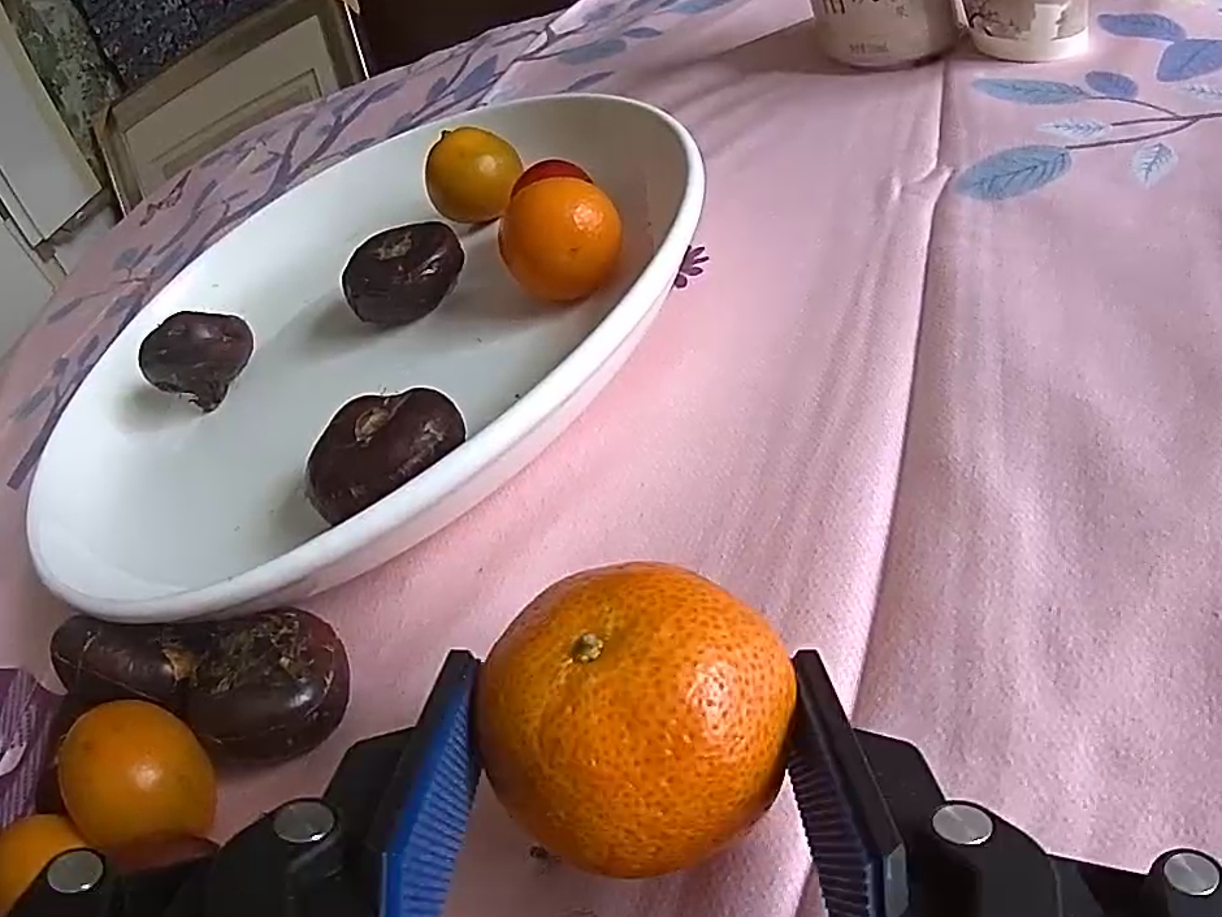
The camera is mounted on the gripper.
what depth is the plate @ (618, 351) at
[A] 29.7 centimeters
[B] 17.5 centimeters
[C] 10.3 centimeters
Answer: B
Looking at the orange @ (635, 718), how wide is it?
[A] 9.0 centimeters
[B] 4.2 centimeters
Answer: B
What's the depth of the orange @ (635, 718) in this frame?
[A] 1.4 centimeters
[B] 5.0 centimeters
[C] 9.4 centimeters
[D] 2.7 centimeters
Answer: C
